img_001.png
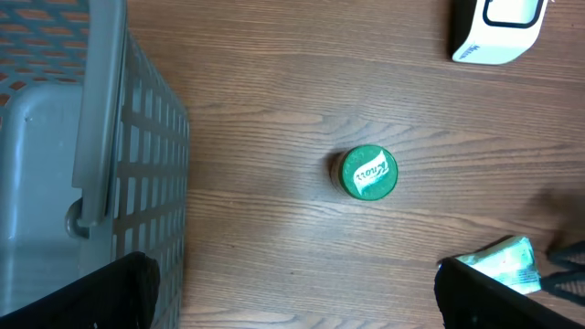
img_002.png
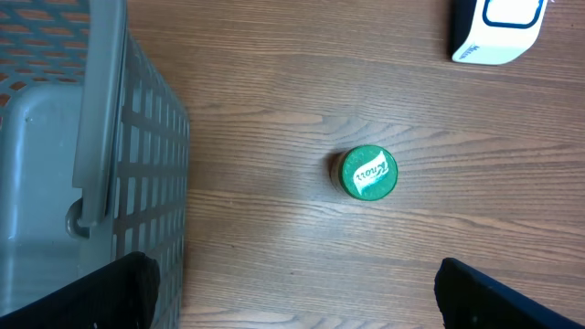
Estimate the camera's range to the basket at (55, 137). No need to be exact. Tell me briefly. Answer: Around 0.40 metres.
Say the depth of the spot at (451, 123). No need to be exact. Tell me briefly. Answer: About 0.43 metres from the camera.
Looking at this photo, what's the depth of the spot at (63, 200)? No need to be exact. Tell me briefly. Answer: It's roughly 0.39 metres from the lens.
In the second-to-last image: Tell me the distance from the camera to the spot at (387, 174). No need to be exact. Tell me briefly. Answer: Somewhere near 0.34 metres.
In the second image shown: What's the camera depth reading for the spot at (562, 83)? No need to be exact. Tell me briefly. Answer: Approximately 0.44 metres.
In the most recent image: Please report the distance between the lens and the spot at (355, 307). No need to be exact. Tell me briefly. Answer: 0.42 metres or so.
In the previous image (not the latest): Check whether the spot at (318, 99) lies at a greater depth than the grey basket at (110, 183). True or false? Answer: true
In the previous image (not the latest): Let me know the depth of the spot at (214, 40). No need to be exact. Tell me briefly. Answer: It's about 0.43 metres away.
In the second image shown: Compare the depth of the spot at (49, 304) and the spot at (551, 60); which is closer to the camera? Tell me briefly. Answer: That would be the spot at (49, 304).
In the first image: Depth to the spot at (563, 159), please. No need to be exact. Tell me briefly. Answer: The depth is 0.44 metres.
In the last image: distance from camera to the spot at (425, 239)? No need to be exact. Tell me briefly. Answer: I'd estimate 0.42 metres.
